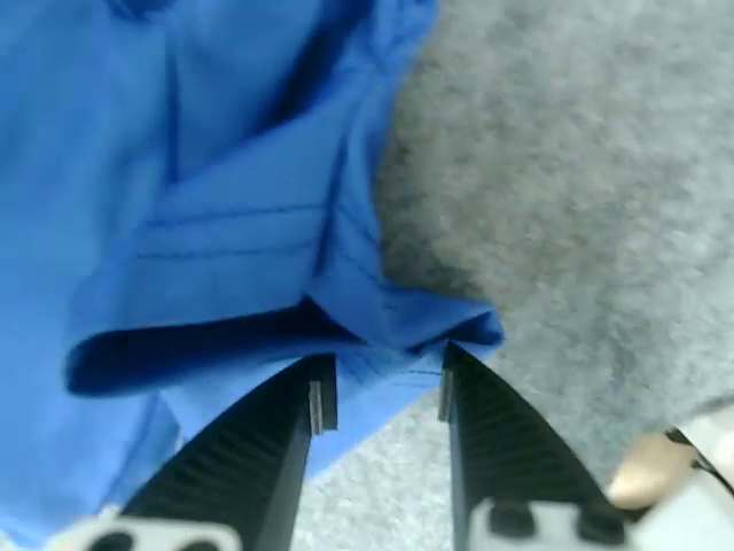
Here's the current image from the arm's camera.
which is deeper pixel (682, 262) or pixel (158, 52)
=> pixel (682, 262)
Check if pixel (583, 534) is closer to camera than pixel (546, 51). Yes or no?
=> yes
Could you estimate how far pixel (357, 400) is from the camera? (in mm)
=> 138 mm
Does pixel (431, 119) sit beyond the 200 mm mark from the camera? Yes or no?
=> no
camera to pixel (707, 319) distance pls
(in mm)
=> 141 mm
